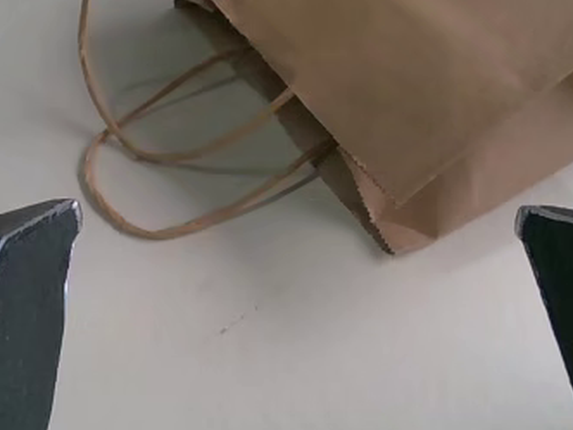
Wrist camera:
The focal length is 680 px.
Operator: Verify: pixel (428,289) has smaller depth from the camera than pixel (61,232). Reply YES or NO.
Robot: NO.
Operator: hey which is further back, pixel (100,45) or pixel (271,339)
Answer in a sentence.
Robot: I think pixel (100,45).
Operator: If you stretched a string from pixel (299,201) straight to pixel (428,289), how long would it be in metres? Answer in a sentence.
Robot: The distance is about 0.060 metres.
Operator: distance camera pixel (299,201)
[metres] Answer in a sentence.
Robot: It's roughly 0.271 metres from the lens.
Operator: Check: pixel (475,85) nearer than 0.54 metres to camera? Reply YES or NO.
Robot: YES.
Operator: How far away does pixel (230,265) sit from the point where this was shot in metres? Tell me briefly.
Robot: Close to 0.253 metres.
